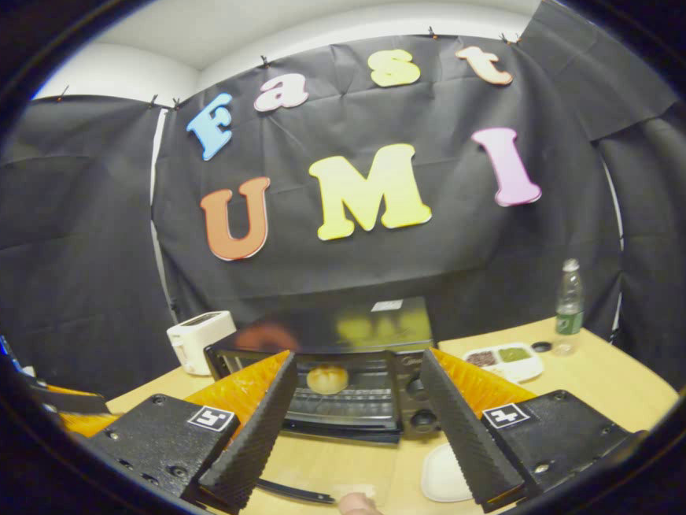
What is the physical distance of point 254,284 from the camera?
2.722 feet

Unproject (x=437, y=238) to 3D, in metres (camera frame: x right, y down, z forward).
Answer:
(0.273, -0.061, 0.693)

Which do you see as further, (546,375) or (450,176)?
(450,176)

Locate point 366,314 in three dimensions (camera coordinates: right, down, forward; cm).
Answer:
(4.0, 11.0, 41.6)

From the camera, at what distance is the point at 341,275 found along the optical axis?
2.504ft

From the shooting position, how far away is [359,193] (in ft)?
2.484

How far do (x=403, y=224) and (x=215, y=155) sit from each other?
0.790m

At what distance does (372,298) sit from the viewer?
29.09 inches

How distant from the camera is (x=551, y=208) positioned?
586 millimetres

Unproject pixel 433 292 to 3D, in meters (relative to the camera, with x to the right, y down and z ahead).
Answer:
(0.262, 0.117, 0.694)

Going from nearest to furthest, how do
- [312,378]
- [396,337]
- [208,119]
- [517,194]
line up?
[396,337] < [312,378] < [517,194] < [208,119]

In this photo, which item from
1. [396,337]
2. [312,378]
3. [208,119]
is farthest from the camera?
[208,119]

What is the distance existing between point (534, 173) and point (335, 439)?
0.952 meters

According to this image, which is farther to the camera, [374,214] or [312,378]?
[374,214]

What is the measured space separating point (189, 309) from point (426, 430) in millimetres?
1023

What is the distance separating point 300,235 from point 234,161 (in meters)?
0.437

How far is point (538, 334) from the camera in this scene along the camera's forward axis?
46.3 cm

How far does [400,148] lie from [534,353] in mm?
752

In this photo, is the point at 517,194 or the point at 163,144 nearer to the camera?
the point at 517,194

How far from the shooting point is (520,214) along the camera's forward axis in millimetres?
620

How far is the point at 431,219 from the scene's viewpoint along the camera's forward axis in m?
0.700

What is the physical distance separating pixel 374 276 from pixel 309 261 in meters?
0.210

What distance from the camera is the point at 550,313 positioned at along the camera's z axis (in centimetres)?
59.8
